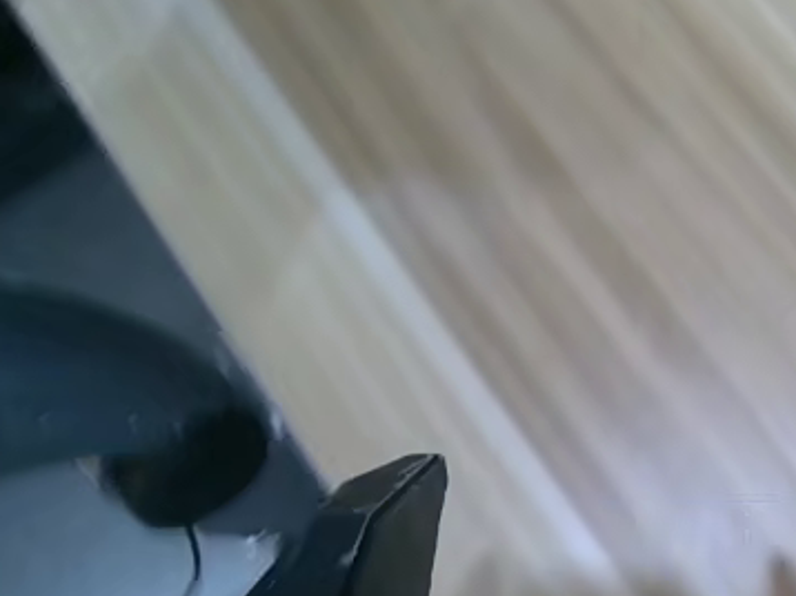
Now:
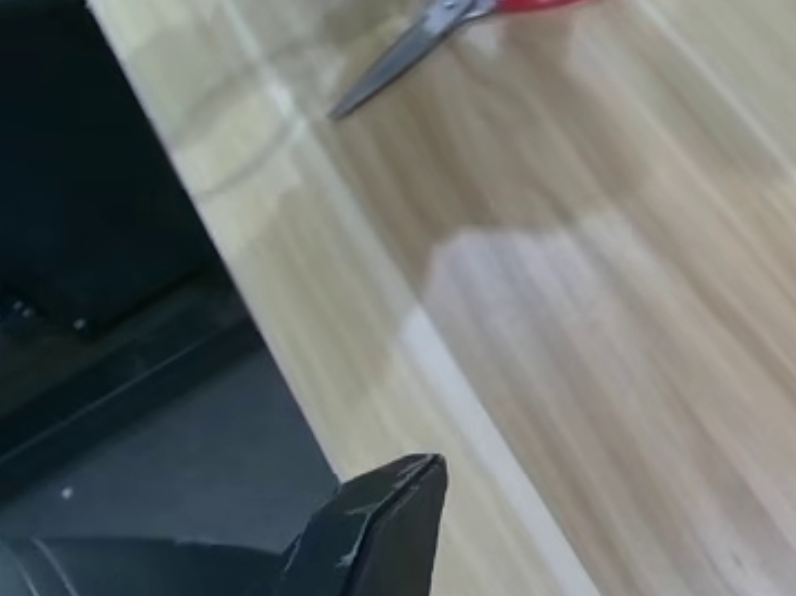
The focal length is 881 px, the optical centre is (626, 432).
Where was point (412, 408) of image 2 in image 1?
[180, 60]
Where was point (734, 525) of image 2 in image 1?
[522, 168]
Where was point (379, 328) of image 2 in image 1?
out of view
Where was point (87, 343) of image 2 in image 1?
out of view
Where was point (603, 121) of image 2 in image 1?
out of view
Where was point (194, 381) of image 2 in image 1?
[19, 176]
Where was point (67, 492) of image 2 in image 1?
out of view
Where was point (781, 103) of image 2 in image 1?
out of view
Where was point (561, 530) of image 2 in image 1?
[344, 178]
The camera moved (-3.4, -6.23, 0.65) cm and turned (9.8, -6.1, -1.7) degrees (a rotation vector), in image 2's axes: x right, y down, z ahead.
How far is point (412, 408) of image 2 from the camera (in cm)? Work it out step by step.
In image 1: (180, 60)
Lens distortion: small
Without the rotation = (180, 60) rotated by (-9.8, 6.1, 1.7) degrees = (320, 229)
Disparity in y = 229 - 408 = -179 px
Pixels from centre = 229 - 432 = -203 px
Depth = (focal length * move down - pixels from centre * move ahead) / disparity = (881 * (-6.23) - (-203) * 0.65) / (-179) = (-5488.63 - (-131.95)) / (-179) = -5356.68 / (-179) = 29.9 cm
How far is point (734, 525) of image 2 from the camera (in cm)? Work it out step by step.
In image 1: (522, 168)
Lens distortion: small
Without the rotation = (522, 168) rotated by (-9.8, 6.1, 1.7) degrees = (624, 325)
Disparity in y = 325 - 525 = -200 px
Pixels from centre = 325 - 432 = -107 px
Depth = (focal length * move down - pixels from centre * move ahead) / disparity = (881 * (-6.23) - (-107) * 0.65) / (-200) = (-5488.63 - (-69.55)) / (-200) = -5419.08 / (-200) = 27.1 cm
